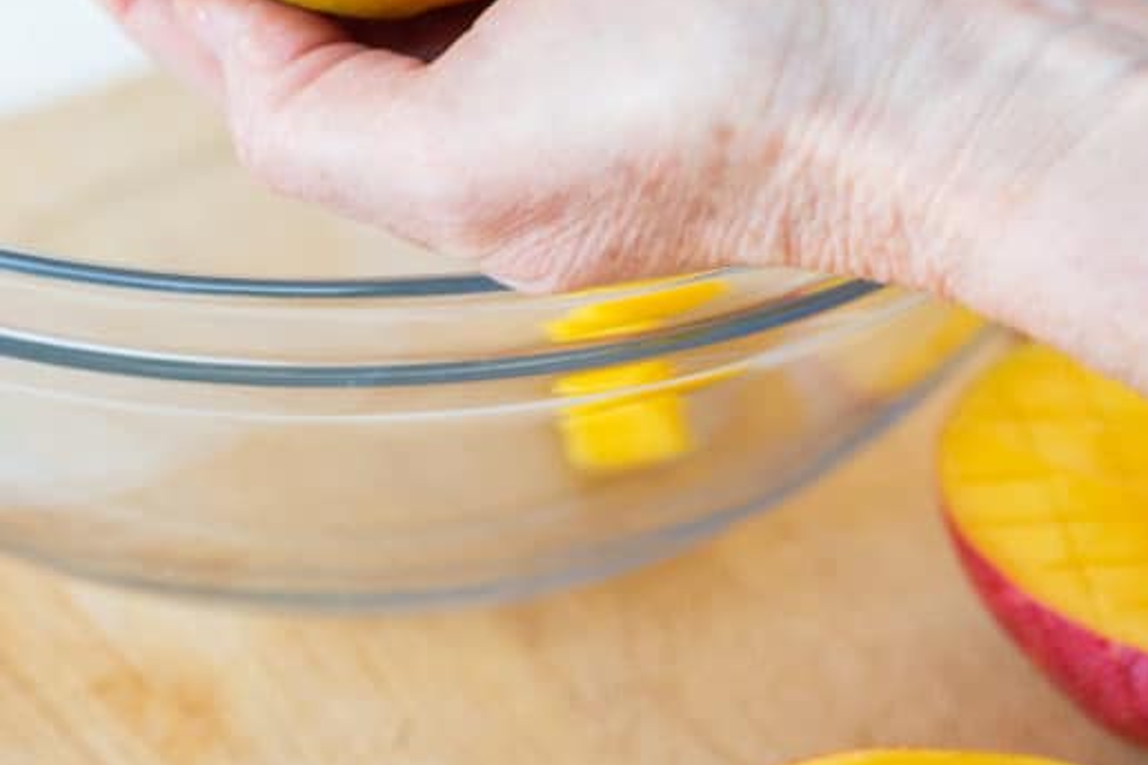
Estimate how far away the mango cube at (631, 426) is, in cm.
73.7
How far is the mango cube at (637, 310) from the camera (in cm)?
70.0
